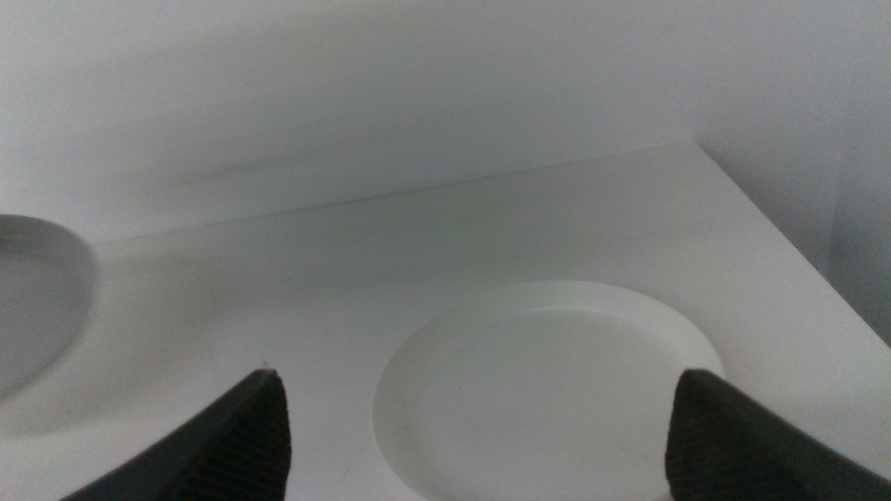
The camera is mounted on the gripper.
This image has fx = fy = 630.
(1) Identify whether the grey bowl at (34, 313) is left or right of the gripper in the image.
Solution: Pretty sure it's left.
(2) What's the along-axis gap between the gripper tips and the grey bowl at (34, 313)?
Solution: Something like 295 millimetres.
